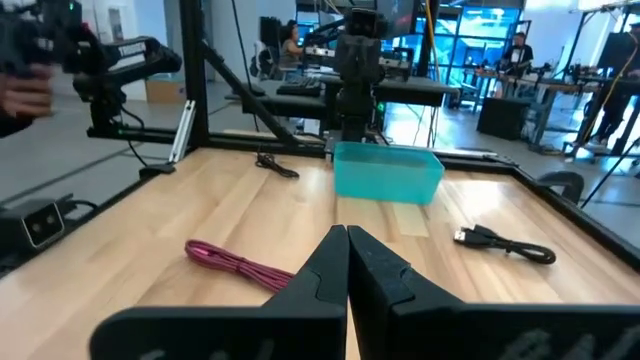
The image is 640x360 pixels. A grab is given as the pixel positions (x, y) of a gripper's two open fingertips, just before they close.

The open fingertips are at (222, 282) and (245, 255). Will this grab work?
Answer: Yes

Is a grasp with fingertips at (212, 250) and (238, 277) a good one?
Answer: No

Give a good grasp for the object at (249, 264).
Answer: [[209, 282], [245, 253]]

